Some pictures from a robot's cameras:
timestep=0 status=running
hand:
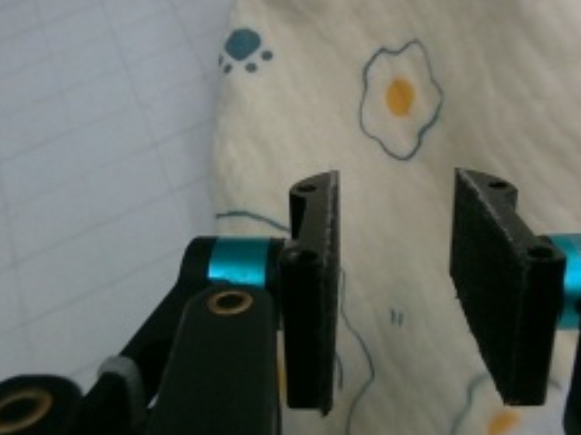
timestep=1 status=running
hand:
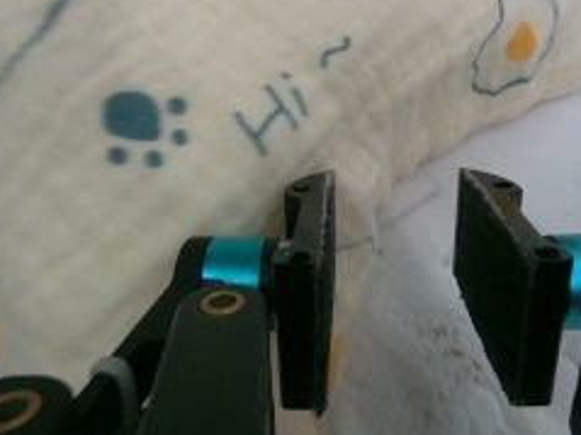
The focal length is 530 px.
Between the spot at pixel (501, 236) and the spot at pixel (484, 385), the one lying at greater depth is the spot at pixel (484, 385).
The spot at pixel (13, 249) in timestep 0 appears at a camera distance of 6.4 inches.
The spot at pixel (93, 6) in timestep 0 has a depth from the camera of 8.4 inches.
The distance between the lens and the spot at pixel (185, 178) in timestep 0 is 6.4 inches.
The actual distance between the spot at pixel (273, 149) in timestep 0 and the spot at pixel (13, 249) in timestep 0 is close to 3.2 inches.
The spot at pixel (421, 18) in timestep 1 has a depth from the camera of 4.4 inches.
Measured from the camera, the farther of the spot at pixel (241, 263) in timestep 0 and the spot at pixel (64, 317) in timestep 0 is the spot at pixel (64, 317) in timestep 0.
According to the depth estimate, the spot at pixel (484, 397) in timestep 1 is 4.6 inches from the camera.
